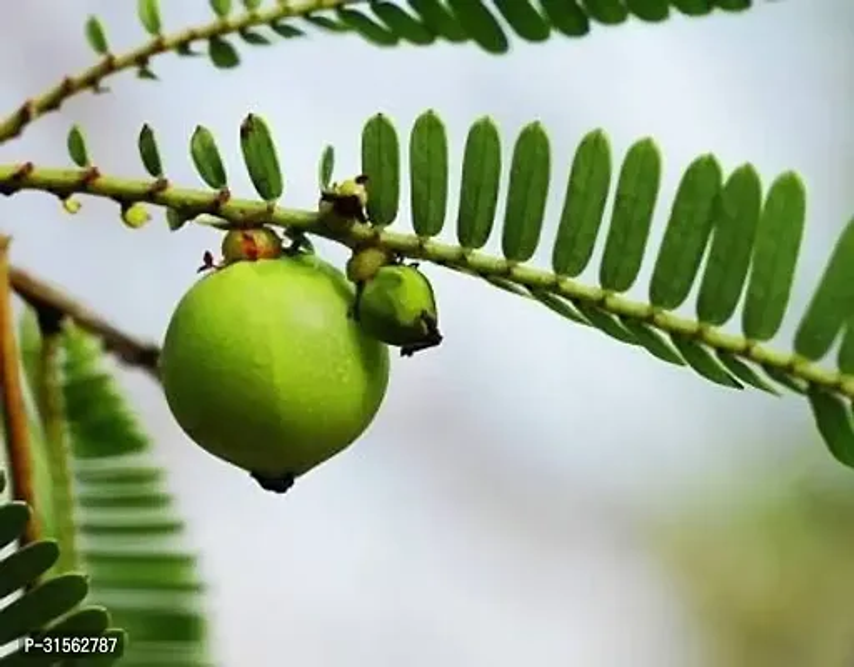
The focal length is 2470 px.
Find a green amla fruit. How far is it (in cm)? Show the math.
Pixel: (272, 367)
Edge pixels: (212, 272), (329, 457)
Span in pixels = sqrt((329 - 212)**2 + (457 - 272)**2) = 219 px
Physical span ~ 2.0 cm
Distance from the camera = focal length * physical span / span in pixels = 2470 * 2.0 / 219 = 22.6 cm
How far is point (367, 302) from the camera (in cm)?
22.3
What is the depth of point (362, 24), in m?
0.268
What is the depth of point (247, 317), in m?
0.226
